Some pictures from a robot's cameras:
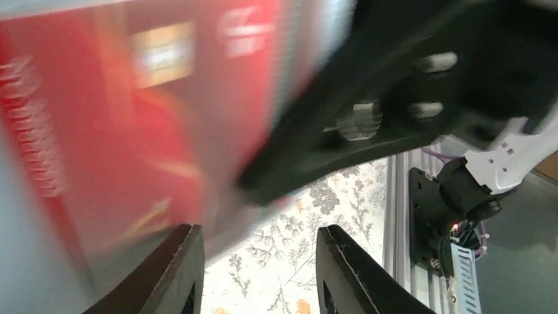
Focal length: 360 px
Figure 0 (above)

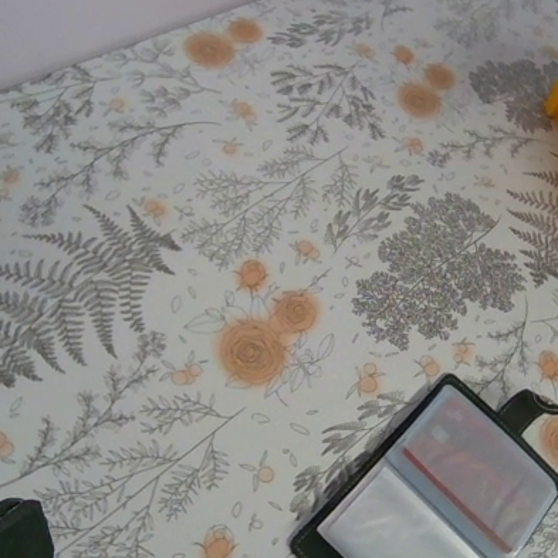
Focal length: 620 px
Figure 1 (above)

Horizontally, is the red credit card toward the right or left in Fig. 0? Left
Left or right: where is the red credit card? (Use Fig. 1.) Right
